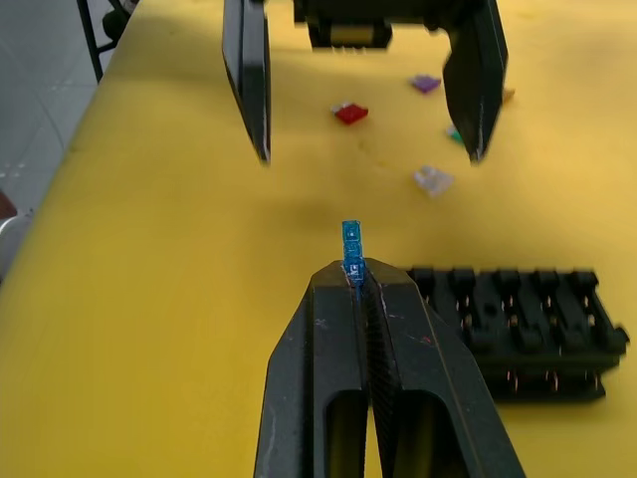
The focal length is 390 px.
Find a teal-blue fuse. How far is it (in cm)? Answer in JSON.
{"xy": [350, 245], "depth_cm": 10.2}
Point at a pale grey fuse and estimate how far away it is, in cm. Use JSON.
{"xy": [432, 179], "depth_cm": 20.6}
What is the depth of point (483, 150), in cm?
13.4
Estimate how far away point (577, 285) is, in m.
0.14
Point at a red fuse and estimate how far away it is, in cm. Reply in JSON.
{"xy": [348, 113], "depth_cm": 23.5}
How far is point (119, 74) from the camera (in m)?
0.24
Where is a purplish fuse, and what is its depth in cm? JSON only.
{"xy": [426, 84], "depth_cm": 25.9}
